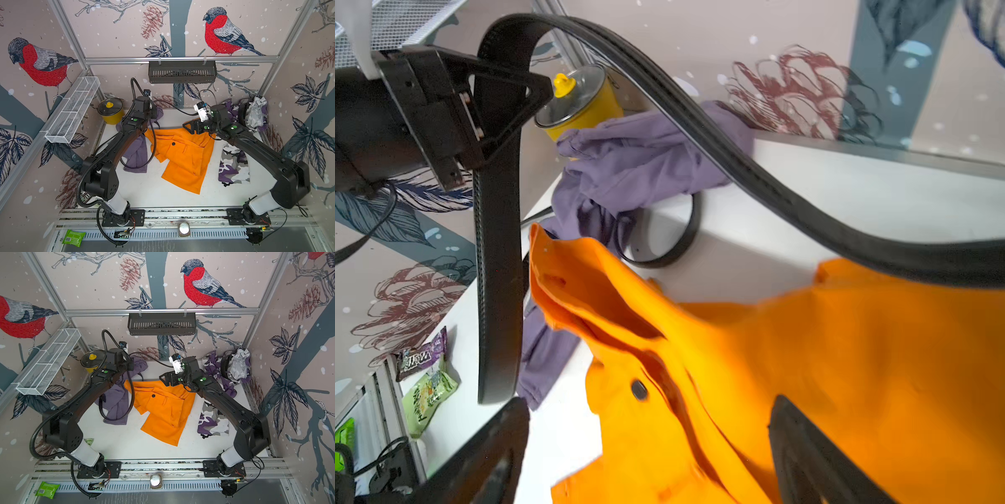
Input: What is the depth value of the black belt seen at (x=497, y=261)?
Output: Around 21 centimeters
Input: What is the direct line distance between point (x=381, y=148) and the black belt seen at (x=497, y=261)?
Output: Around 9 centimeters
Input: If you measured straight from point (x=659, y=144) to point (x=679, y=253) with a ruler, what would you get?
Output: Around 15 centimeters
Input: Depth check: which is nearer the camera, point (x=429, y=135) or point (x=679, y=253)?
Output: Point (x=429, y=135)
